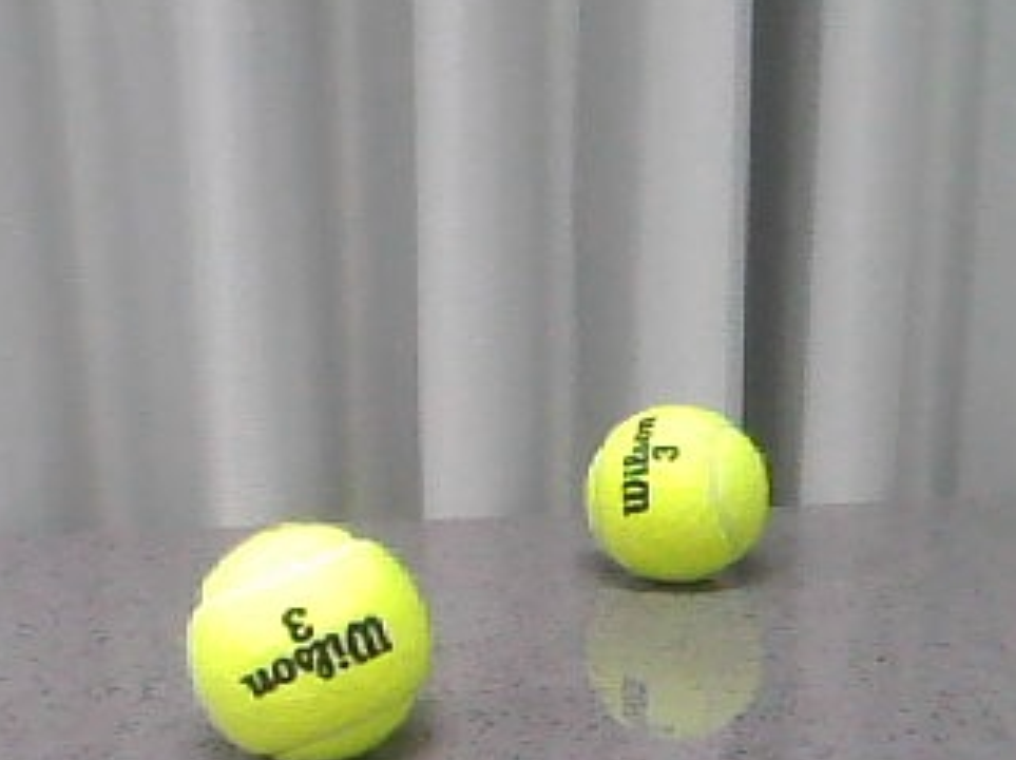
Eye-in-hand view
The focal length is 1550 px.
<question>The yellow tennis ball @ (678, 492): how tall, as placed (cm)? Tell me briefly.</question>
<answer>Its top is 6.1 cm up.</answer>
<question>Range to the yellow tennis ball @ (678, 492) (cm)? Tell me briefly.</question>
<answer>Roughly 56.8 cm from the viewpoint.</answer>
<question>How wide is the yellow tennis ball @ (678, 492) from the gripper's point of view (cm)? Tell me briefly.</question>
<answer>6.8 cm or so.</answer>
